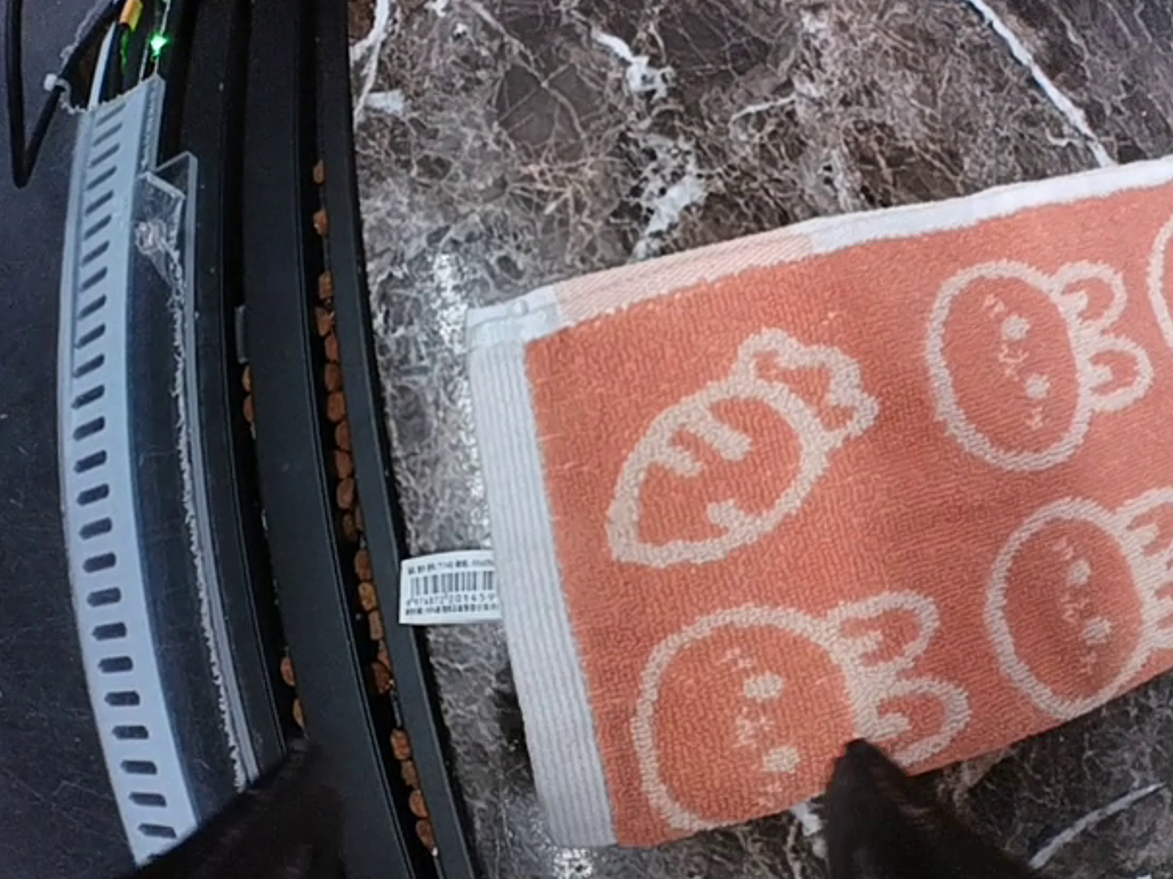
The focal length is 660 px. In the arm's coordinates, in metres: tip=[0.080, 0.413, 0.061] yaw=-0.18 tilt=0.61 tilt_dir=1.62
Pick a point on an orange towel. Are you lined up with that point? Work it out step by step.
Orange towel: pixel (848, 477)
Where the gripper would land if lowered straight down: (603, 736)
Offset right in the picture ≈ 0.051 m
Offset up in the picture ≈ 0.051 m
Picture right, in the arm's axes = (cos(yaw), sin(yaw)) = (cos(-0.18), sin(-0.18)) = (0.984, -0.179)
Picture up, in the arm's axes = (-sin(yaw), cos(yaw)) = (0.179, 0.984)
Move = offset right × picture right + offset up × picture up = 0.051 × (0.984, -0.179) + 0.051 × (0.179, 0.984) = (0.059, 0.041) m
Target = tip + move = (0.080, 0.413) + (0.059, 0.041) = (0.139, 0.454) m
Distance to move = √(0.059² + 0.041²) = 0.072 m
Lined up (within 0.02 m)? 0.072 ≥ 0.02, so no
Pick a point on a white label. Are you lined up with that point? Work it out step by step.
White label: pixel (444, 587)
Where the gripper would land if lowered straight down: (603, 736)
Offset right in the picture ≈ -0.040 m
Offset up in the picture ≈ 0.027 m
Picture right, in the arm's axes = (cos(yaw), sin(yaw)) = (cos(-0.18), sin(-0.18)) = (0.984, -0.179)
Picture up, in the arm's axes = (-sin(yaw), cos(yaw)) = (0.179, 0.984)
Move = offset right × picture right + offset up × picture up = -0.040 × (0.984, -0.179) + 0.027 × (0.179, 0.984) = (-0.035, 0.034) m
Target = tip + move = (0.080, 0.413) + (-0.035, 0.034) = (0.045, 0.447) m
Distance to move = √((-0.035)² + 0.034²) = 0.049 m
Lined up (within 0.02 m)? 0.049 ≥ 0.02, so no
